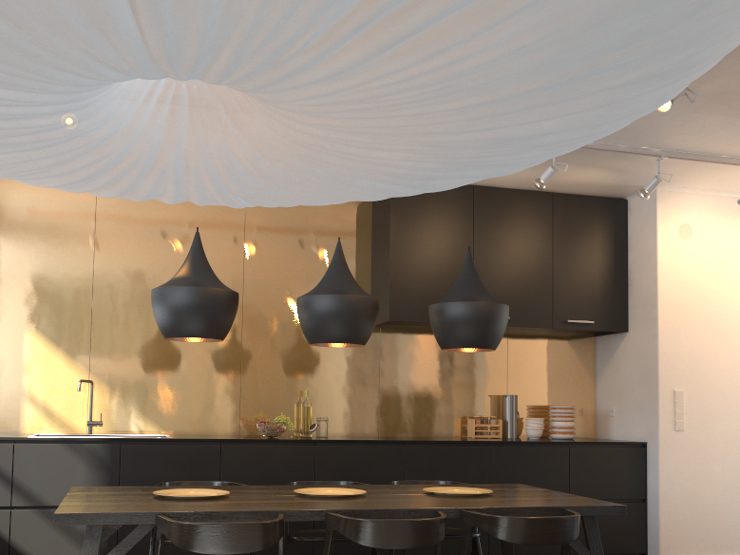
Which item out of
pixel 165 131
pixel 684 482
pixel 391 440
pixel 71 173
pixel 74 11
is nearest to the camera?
pixel 74 11

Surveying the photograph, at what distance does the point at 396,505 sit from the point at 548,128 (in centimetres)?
280

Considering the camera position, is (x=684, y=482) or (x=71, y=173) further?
(x=684, y=482)

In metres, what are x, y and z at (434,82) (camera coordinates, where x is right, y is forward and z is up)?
(0.07, 0.90, 0.20)

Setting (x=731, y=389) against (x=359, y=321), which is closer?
(x=359, y=321)

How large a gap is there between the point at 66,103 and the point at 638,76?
2.22ft

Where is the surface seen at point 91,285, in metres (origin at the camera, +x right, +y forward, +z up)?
(-1.98, 5.96, -0.06)

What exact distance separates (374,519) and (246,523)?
510 mm

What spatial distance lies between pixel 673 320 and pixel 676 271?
0.37 meters

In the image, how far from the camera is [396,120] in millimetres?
1026

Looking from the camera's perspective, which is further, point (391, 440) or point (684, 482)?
point (684, 482)

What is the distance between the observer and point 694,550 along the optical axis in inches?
238

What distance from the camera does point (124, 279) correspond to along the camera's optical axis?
6.03m

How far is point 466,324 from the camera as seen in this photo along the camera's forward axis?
416 cm

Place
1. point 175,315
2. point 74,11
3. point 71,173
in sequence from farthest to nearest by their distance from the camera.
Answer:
point 175,315, point 71,173, point 74,11

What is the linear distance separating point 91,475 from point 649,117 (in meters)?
3.96

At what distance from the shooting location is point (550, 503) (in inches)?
151

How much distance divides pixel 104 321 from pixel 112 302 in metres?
0.15

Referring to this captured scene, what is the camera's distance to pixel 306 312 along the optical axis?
403 cm

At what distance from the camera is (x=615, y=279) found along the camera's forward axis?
6.61 meters

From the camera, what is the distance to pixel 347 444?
18.4 ft

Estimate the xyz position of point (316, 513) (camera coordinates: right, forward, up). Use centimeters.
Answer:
(-22, 342, -98)

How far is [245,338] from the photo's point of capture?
6208 mm
